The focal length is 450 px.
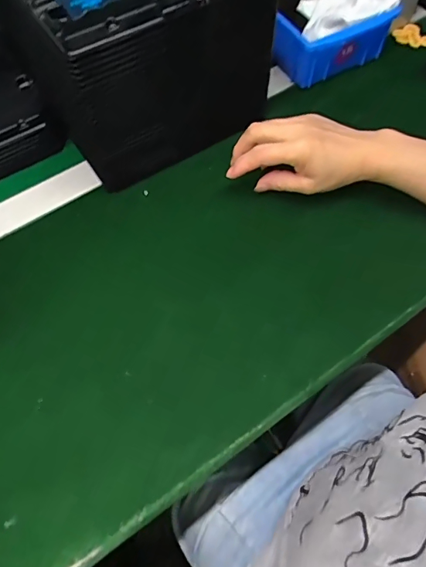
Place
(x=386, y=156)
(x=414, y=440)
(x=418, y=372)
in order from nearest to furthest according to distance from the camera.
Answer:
(x=414, y=440)
(x=386, y=156)
(x=418, y=372)

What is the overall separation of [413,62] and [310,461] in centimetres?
51.3

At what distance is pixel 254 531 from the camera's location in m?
0.530

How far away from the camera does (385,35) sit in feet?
1.655

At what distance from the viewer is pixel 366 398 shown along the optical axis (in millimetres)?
599

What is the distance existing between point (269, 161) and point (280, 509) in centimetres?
40.8

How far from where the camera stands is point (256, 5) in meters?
0.427

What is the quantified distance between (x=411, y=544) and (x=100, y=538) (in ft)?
0.714

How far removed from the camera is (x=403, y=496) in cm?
28.0

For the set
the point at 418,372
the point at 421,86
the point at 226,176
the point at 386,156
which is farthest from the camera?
the point at 418,372

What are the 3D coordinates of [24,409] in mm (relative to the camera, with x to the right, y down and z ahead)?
(-167, 111, 398)

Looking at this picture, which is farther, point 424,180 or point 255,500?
point 255,500

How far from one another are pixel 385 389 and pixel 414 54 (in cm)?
44.0

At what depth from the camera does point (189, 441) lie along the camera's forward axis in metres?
0.381

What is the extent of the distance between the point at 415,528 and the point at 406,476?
0.047m

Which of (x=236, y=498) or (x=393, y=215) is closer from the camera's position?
(x=393, y=215)

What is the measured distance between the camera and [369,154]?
1.366ft

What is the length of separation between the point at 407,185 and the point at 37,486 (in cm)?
42.2

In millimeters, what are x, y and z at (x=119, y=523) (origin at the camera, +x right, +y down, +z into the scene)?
(-70, 180, 340)

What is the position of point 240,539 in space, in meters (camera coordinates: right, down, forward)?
(0.032, 0.299, 0.527)

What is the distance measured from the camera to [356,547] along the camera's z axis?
0.273m

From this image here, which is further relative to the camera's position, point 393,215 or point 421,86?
point 421,86

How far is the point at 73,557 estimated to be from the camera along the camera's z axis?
33.1cm
